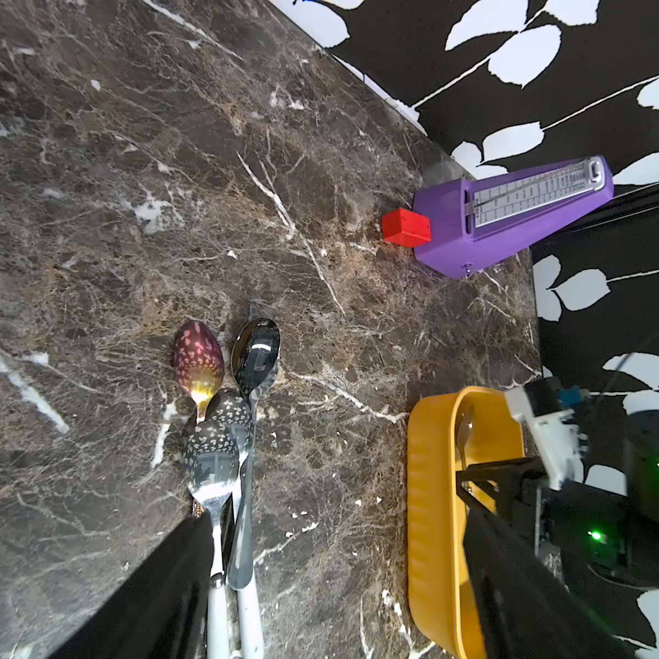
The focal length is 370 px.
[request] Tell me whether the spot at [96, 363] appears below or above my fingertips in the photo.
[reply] above
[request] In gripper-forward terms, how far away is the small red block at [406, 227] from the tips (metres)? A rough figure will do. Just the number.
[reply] 0.36
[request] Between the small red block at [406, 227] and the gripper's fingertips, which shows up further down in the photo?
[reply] the gripper's fingertips
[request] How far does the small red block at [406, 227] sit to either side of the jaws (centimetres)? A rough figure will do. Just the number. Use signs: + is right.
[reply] 8
